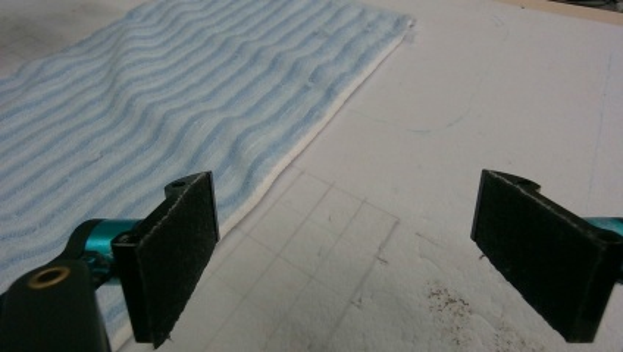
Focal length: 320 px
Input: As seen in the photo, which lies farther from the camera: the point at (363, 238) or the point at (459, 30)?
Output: point at (459, 30)
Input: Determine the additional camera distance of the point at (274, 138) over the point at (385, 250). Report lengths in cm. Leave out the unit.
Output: 4.8
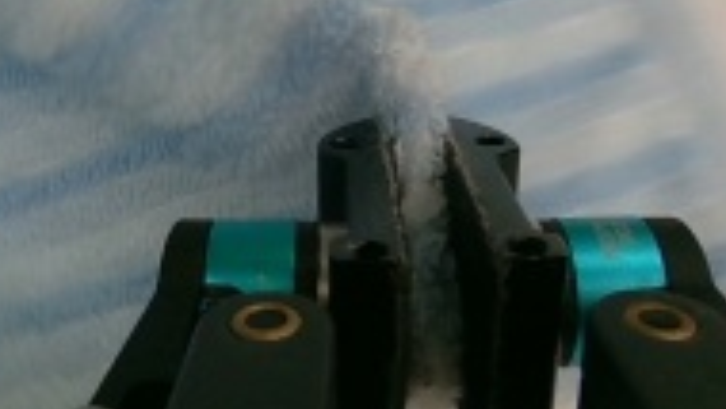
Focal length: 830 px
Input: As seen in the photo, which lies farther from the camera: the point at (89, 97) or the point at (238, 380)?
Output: point at (89, 97)
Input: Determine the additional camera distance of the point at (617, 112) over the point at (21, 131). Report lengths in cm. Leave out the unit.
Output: 3.7
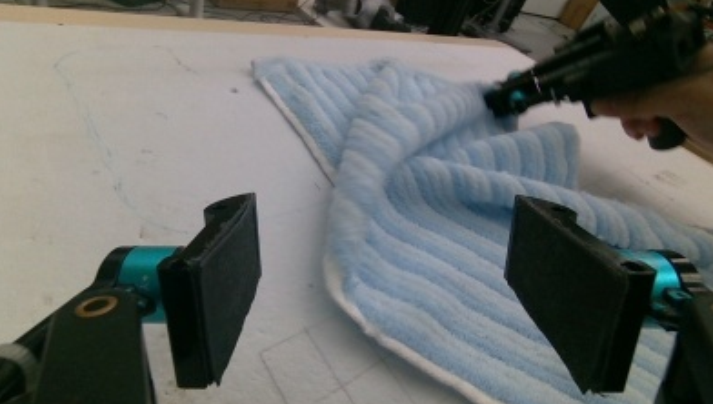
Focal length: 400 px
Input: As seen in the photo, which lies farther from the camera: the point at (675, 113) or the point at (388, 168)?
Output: point at (675, 113)
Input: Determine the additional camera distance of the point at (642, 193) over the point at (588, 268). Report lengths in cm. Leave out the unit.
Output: 29.9
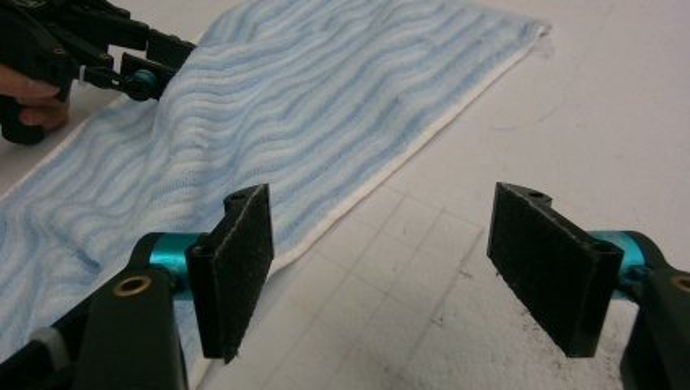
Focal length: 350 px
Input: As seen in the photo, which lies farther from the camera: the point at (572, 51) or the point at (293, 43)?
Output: point at (293, 43)
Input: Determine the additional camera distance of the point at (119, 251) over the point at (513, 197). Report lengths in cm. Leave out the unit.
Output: 9.5
